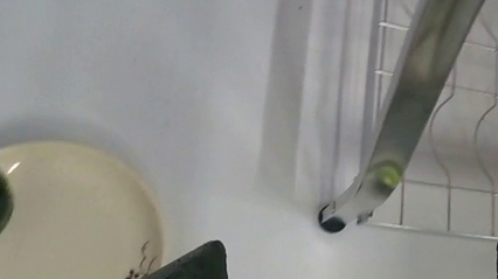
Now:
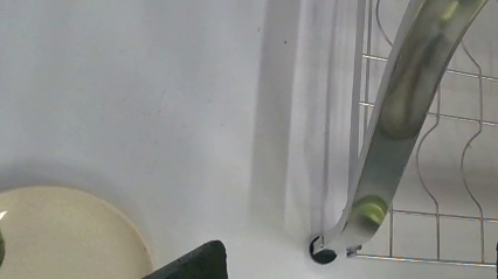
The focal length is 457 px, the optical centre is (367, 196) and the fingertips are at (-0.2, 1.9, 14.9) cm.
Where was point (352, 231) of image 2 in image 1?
[365, 195]
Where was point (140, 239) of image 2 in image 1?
[150, 200]
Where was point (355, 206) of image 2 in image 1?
[370, 170]
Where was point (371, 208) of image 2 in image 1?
[385, 171]
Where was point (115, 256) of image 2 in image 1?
[124, 215]
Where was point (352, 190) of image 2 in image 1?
[366, 157]
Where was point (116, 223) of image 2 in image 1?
[126, 182]
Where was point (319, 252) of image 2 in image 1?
[328, 220]
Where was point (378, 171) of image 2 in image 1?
[396, 134]
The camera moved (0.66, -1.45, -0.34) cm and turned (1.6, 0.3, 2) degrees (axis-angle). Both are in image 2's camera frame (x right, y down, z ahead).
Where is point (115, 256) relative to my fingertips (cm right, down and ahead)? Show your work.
In image 1: (124, 215)
Lens distortion: small
Without the rotation = (124, 215) rotated by (-1.6, -0.3, -2) degrees = (122, 236)
Parallax in y = 236 - 256 = -20 px
Pixels from centre = 236 - 196 = 40 px
Depth = (focal length * move down - pixels from centre * move ahead) / parallax = (457 * (-1.45) - 40 * (-0.34)) / (-20) = (-662.65 - (-13.6)) / (-20) = -649.05 / (-20) = 32.5 cm
Right of the camera: about -18.1 cm
Down from the camera: about 4.3 cm
From the fingertips = (right, down, depth) - fingertips = (-18.1, 4.3, 32.5) - (-0.2, 1.9, 14.9) = (-17.9, 2.4, 17.6) cm
Between the fingers? no
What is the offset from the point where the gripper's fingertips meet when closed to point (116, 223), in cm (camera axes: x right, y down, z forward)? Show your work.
In image 1: (126, 182)
Lens distortion: small
Without the rotation = (126, 182) rotated by (-1.6, -0.3, -2) degrees = (123, 203)
Parallax in y = 203 - 223 = -20 px
Pixels from centre = 203 - 196 = 7 px
Depth = (focal length * move down - pixels from centre * move ahead) / parallax = (457 * (-1.45) - 7 * (-0.34)) / (-20) = (-662.65 - (-2.38)) / (-20) = -660.27 / (-20) = 33.0 cm
Right of the camera: about -18.3 cm
Down from the camera: about 2.0 cm
From the fingertips = (right, down, depth) - fingertips = (-18.3, 2.0, 33.0) - (-0.2, 1.9, 14.9) = (-18.1, 0.1, 18.1) cm
Between the fingers? no
